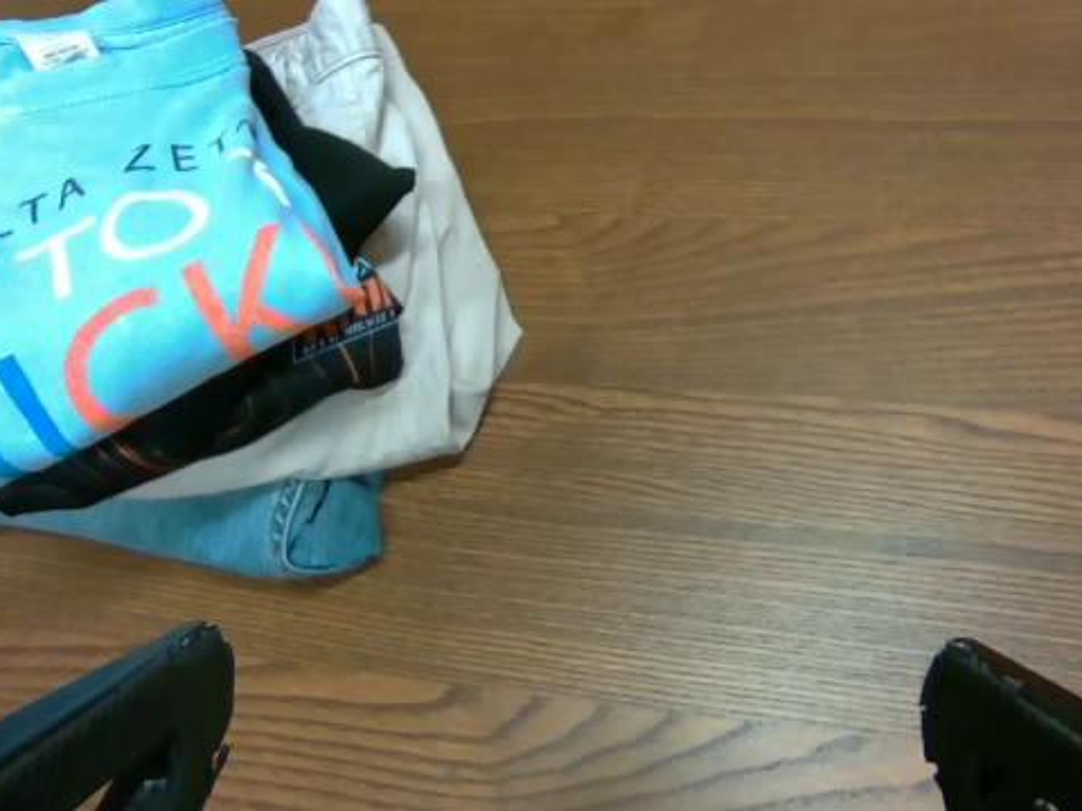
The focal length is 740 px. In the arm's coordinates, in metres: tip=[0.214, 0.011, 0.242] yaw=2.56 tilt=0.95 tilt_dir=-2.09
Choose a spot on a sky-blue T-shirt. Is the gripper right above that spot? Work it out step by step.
Sky-blue T-shirt: at (102, 251)
Where the gripper would land: (626, 758)
Offset right in the picture ≈ -0.178 m
Offset up in the picture ≈ 0.153 m
Picture right, in the arm's axes = (cos(yaw), sin(yaw)) = (cos(2.56), sin(2.56)) = (-0.836, 0.549)
Picture up, in the arm's axes = (-sin(yaw), cos(yaw)) = (-0.549, -0.836)
Move = offset right × picture right + offset up × picture up = -0.178 × (-0.836, 0.549) + 0.153 × (-0.549, -0.836) = (0.065, -0.226) m
New position = tip + move = (0.214, 0.011) + (0.065, -0.226) = (0.279, -0.215) m
Length of the move = √(0.065² + (-0.226)²) = 0.235 m
Lined up (within 0.02 m)? 0.235 ≥ 0.02, so no
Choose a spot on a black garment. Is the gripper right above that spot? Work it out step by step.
Black garment: at (343, 357)
Where the gripper would land: (626, 758)
Offset right in the picture ≈ -0.123 m
Offset up in the picture ≈ 0.160 m
Picture right, in the arm's axes = (cos(yaw), sin(yaw)) = (cos(2.56), sin(2.56)) = (-0.836, 0.549)
Picture up, in the arm's axes = (-sin(yaw), cos(yaw)) = (-0.549, -0.836)
Move = offset right × picture right + offset up × picture up = -0.123 × (-0.836, 0.549) + 0.160 × (-0.549, -0.836) = (0.015, -0.201) m
New position = tip + move = (0.214, 0.011) + (0.015, -0.201) = (0.229, -0.190) m
Length of the move = √(0.015² + (-0.201)²) = 0.202 m
Lined up (within 0.02 m)? 0.202 ≥ 0.02, so no
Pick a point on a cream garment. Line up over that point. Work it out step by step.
Cream garment: at (404, 424)
Where the gripper would land: (626, 758)
Offset right in the picture ≈ -0.105 m
Offset up in the picture ≈ 0.145 m
Picture right, in the arm's axes = (cos(yaw), sin(yaw)) = (cos(2.56), sin(2.56)) = (-0.836, 0.549)
Picture up, in the arm's axes = (-sin(yaw), cos(yaw)) = (-0.549, -0.836)
Move = offset right × picture right + offset up × picture up = -0.105 × (-0.836, 0.549) + 0.145 × (-0.549, -0.836) = (0.008, -0.179) m
New position = tip + move = (0.214, 0.011) + (0.008, -0.179) = (0.222, -0.168) m
Length of the move = √(0.008² + (-0.179)²) = 0.179 m
Lined up to begin with (within 0.02 m)? 0.179 ≥ 0.02, so no
